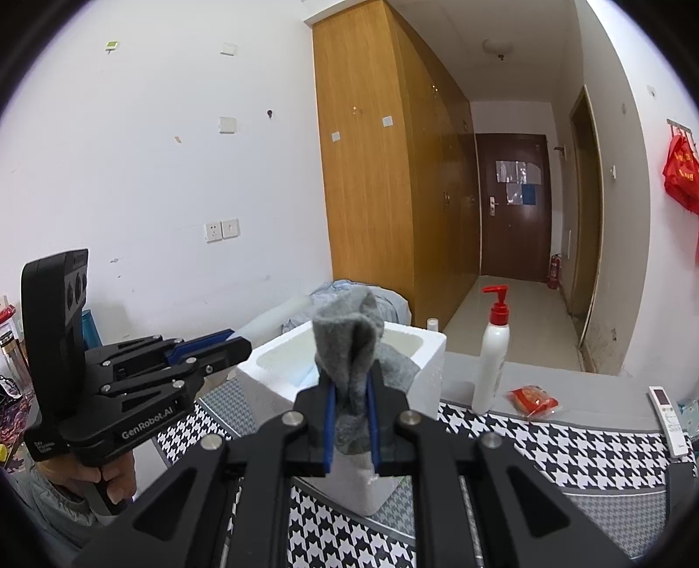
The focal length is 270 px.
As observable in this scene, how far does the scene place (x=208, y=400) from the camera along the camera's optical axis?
0.444 meters

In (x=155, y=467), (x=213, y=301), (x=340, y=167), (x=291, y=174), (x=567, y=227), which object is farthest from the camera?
(x=567, y=227)

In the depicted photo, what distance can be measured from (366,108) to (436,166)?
0.654m

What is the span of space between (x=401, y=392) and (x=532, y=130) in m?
4.037

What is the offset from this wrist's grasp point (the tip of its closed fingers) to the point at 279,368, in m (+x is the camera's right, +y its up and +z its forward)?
(-0.085, -0.048, 0.177)

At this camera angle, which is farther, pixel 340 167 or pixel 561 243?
pixel 561 243

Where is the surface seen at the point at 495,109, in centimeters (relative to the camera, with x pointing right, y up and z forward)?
(200.4, 259.5, 259.4)

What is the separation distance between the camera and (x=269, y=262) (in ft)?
4.504

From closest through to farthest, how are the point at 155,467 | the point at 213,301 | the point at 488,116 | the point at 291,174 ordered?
1. the point at 155,467
2. the point at 213,301
3. the point at 291,174
4. the point at 488,116

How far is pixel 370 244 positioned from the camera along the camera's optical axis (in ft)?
5.193

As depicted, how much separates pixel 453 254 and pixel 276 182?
1.588m

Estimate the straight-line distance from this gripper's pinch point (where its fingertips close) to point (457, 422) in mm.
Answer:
315

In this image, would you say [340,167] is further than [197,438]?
Yes

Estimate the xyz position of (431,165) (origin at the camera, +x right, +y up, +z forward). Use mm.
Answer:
(542, 872, 1558)

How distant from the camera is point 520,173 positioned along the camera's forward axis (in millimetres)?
2752

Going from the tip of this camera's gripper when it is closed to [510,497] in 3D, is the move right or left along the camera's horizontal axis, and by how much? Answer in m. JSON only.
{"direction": "right", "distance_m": 0.037}

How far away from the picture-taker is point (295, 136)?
1.354 m

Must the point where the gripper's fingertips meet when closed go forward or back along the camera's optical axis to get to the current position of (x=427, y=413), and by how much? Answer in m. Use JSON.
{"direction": "forward", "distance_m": 0.149}

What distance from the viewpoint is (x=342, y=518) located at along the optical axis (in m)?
0.226

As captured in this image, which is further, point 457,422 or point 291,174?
point 291,174

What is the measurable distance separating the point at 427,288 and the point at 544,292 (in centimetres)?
215.4

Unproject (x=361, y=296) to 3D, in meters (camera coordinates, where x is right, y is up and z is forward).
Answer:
(0.005, 0.000, 0.115)

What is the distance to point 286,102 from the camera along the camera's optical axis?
4.062 ft

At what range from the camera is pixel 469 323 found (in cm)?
224.3

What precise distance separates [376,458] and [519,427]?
14.70 inches

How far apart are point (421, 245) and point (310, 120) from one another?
1.062 m

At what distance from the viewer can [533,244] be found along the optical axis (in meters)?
2.968
